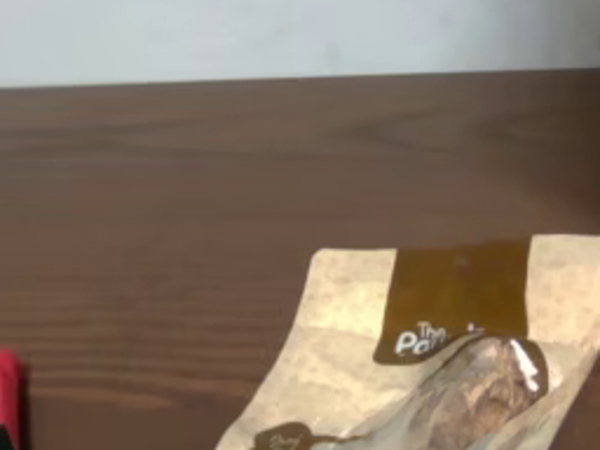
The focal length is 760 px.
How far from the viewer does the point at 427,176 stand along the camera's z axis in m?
0.476

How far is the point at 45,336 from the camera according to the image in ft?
1.272

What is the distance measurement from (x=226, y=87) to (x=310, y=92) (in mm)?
72

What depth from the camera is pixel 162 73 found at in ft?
2.118

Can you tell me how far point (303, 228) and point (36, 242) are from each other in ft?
0.513

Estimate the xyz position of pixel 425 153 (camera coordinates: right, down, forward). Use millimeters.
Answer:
(85, -48, 503)

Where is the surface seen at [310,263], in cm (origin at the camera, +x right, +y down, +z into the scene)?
(0.6, 2.0, 39.5)

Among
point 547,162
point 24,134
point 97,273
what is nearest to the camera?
point 97,273

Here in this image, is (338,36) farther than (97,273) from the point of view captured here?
Yes

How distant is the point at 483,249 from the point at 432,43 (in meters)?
0.286

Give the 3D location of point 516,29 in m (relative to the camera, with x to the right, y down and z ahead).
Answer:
(0.171, -0.154, 0.582)

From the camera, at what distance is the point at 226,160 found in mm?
521

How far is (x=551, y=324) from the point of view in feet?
1.007

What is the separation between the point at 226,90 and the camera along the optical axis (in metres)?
0.620

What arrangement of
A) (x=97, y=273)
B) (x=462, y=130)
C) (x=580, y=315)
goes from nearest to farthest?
(x=580, y=315) < (x=97, y=273) < (x=462, y=130)

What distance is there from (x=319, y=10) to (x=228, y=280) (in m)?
0.276

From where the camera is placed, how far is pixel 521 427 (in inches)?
10.62

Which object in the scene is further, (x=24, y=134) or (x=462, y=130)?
(x=24, y=134)

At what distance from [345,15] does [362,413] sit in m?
0.373

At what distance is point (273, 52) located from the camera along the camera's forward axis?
0.621 m

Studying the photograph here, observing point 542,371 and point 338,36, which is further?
point 338,36

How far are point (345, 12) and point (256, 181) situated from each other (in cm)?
18.2

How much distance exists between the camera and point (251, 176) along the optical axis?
49.9 centimetres
